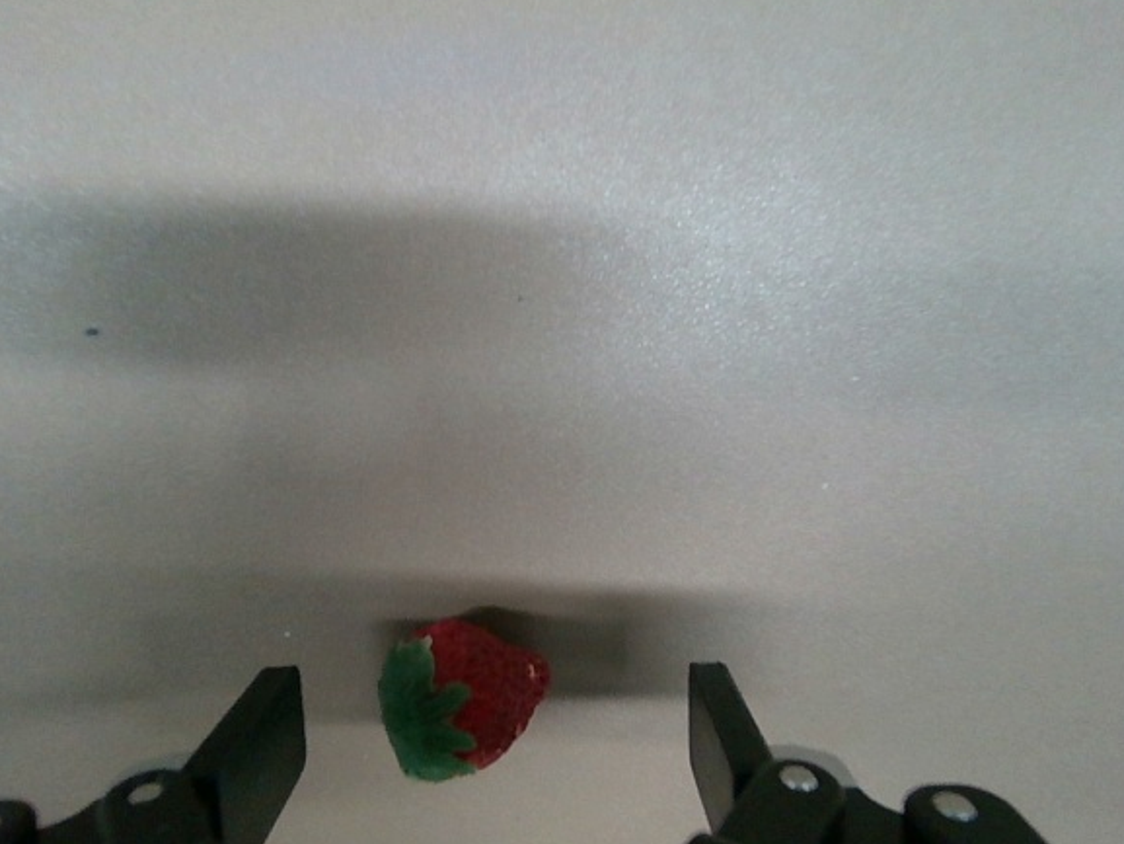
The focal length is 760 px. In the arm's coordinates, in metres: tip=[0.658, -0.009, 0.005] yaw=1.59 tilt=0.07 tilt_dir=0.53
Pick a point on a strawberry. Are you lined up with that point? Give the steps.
Strawberry: at (460, 692)
Spot straight below the gripper: (496, 688)
Gap right in the picture ≈ -0.007 m
Gap up in the picture ≈ 0.004 m
Picture right, in the arm's axes = (cos(yaw), sin(yaw)) = (cos(1.59), sin(1.59)) = (-0.019, 1.000)
Picture up, in the arm's axes = (-sin(yaw), cos(yaw)) = (-1.000, -0.019)
Move = gap right × picture right + gap up × picture up = -0.007 × (-0.019, 1.000) + 0.004 × (-1.000, -0.019) = (-0.004, -0.007) m
New position = tip + move = (0.658, -0.009) + (-0.004, -0.007) = (0.654, -0.016) m
Distance to move = √((-0.004)² + (-0.007)²) = 0.008 m
Lined up (within 0.02 m)? 0.008 < 0.02, so yes
